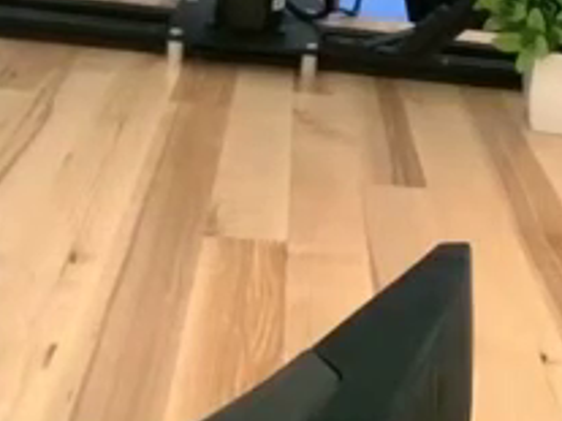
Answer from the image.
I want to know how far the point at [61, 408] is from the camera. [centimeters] 37.3
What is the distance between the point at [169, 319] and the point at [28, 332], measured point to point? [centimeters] 5.7
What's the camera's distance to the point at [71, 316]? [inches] 16.8
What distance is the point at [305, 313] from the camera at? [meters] 0.436
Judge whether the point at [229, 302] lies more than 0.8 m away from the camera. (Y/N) N.
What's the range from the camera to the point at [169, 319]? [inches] 16.8
